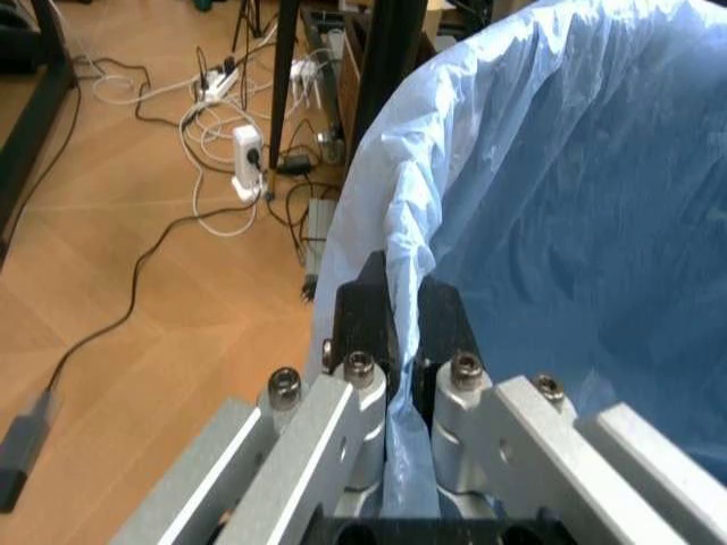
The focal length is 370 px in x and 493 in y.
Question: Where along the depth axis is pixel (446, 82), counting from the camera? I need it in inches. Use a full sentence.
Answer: Along the camera's viewing axis, pixel (446, 82) is 4.7 inches out.

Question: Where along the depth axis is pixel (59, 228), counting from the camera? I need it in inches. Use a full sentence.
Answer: Along the camera's viewing axis, pixel (59, 228) is 39.1 inches out.

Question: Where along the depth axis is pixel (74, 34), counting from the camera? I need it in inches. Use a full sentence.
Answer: Along the camera's viewing axis, pixel (74, 34) is 62.3 inches out.

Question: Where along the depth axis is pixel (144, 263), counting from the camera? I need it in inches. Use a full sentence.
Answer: Along the camera's viewing axis, pixel (144, 263) is 38.4 inches out.

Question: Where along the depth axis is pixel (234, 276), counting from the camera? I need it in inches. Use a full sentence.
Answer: Along the camera's viewing axis, pixel (234, 276) is 39.3 inches out.

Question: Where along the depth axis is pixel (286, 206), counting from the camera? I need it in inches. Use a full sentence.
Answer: Along the camera's viewing axis, pixel (286, 206) is 46.7 inches out.

